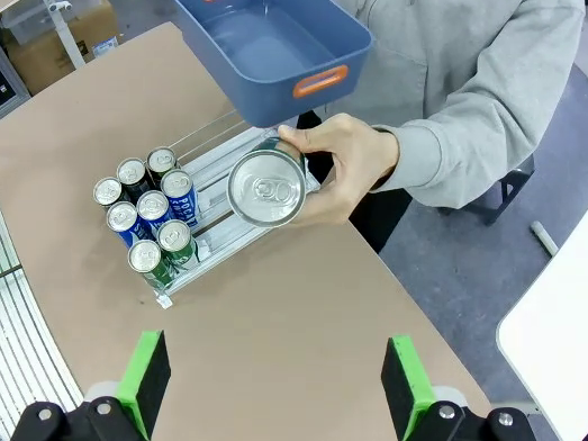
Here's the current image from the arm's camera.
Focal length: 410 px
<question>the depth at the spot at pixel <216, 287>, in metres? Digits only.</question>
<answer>0.709</answer>
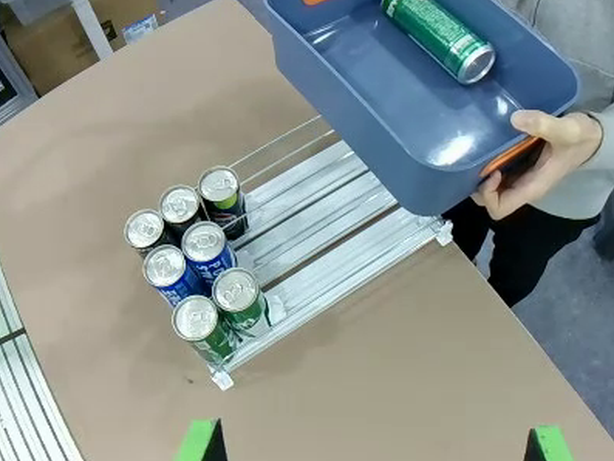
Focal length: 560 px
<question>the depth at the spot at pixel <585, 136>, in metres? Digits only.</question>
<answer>0.443</answer>
